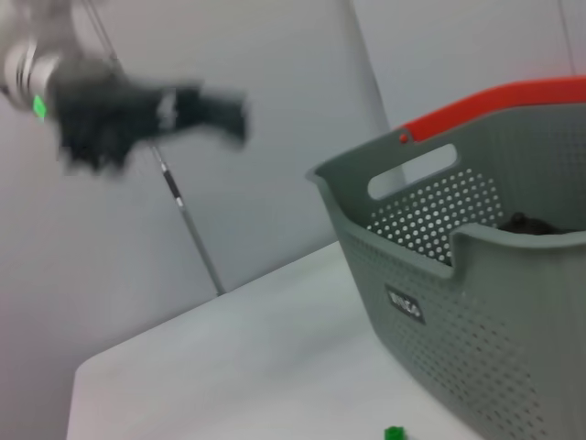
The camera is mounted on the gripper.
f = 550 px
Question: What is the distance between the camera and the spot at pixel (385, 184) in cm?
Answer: 89.7cm

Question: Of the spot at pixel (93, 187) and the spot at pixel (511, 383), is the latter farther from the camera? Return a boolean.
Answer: false

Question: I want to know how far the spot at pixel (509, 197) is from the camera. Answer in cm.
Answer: 62.6cm

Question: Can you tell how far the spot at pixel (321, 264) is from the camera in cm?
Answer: 81.8cm

